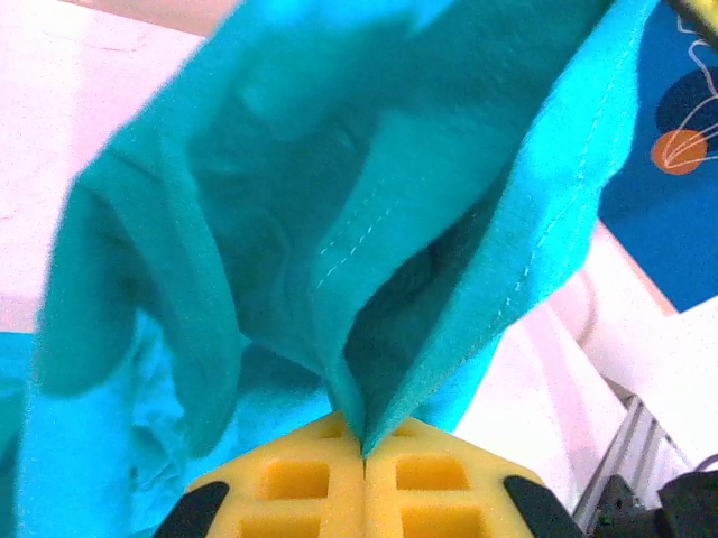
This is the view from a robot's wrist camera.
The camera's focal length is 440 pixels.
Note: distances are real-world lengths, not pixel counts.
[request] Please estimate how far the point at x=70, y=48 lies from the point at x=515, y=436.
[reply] That's roughly 593 millimetres.
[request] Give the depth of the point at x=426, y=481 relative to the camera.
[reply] Its depth is about 73 millimetres.
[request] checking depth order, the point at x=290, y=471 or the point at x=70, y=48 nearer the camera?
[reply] Closer: the point at x=290, y=471
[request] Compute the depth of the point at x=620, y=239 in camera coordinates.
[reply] I'd say 660 millimetres.
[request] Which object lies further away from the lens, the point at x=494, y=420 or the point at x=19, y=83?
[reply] I'd go with the point at x=494, y=420.
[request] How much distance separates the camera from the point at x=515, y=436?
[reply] The point at x=515, y=436 sits about 465 millimetres away.
